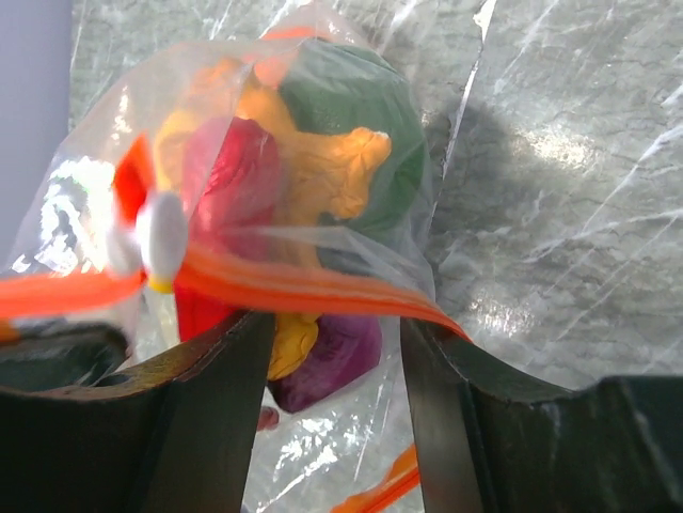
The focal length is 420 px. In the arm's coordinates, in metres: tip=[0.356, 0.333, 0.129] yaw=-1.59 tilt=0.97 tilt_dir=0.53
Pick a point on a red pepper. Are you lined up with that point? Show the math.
Red pepper: pixel (226, 198)
Going straight down, the gripper lands at: (462, 272)
Gap right in the picture ≈ -0.016 m
Gap up in the picture ≈ 0.037 m
Picture right, in the arm's axes = (cos(yaw), sin(yaw)) = (cos(-1.59), sin(-1.59)) = (-0.019, -1.000)
Picture up, in the arm's axes = (-sin(yaw), cos(yaw)) = (1.000, -0.019)
Move = gap right * picture right + gap up * picture up = -0.016 * (-0.019, -1.000) + 0.037 * (1.000, -0.019) = (0.037, 0.015) m
Target = tip + move = (0.356, 0.333) + (0.037, 0.015) = (0.393, 0.348) m
Length of the move = sqrt(0.037^2 + 0.015^2) = 0.040 m
Lined up (within 0.02 m)? 0.040 >= 0.02, so no
